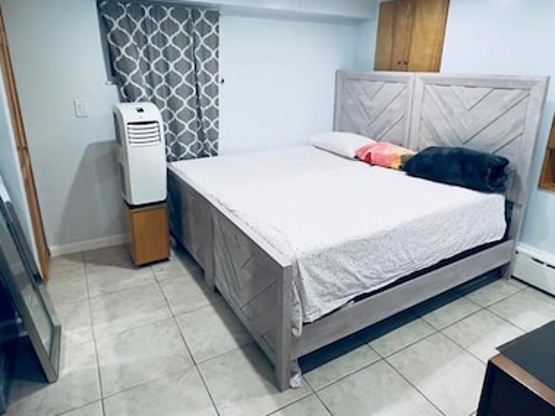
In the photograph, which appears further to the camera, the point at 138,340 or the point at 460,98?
the point at 460,98

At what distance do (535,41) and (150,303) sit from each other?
3198 mm

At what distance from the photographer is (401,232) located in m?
2.00

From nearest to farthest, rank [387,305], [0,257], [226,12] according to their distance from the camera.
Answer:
1. [0,257]
2. [387,305]
3. [226,12]

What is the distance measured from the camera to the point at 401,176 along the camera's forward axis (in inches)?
110

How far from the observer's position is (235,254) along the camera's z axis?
2.13m

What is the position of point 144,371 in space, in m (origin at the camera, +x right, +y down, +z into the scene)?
(-0.70, 0.84, 2.01)

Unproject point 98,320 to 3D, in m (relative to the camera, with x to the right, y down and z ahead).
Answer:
(-1.11, 0.68, 2.36)

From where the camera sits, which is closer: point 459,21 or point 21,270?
point 21,270

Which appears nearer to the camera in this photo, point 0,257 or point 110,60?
point 0,257

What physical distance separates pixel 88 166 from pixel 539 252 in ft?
11.5

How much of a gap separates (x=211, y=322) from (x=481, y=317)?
173 centimetres

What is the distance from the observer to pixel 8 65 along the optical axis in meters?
2.35

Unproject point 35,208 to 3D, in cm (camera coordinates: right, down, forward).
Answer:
(-180, -1, 276)

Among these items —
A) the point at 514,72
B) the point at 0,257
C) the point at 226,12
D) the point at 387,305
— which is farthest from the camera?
the point at 226,12

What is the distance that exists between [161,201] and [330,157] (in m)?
1.56

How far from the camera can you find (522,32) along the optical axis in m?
2.50

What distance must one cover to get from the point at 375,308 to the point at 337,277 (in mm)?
395

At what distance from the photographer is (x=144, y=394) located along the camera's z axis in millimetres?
1882

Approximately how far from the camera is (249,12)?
124 inches

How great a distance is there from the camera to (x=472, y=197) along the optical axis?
2377mm

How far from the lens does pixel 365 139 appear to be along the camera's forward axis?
3453mm

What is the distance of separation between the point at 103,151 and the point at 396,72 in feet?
8.96
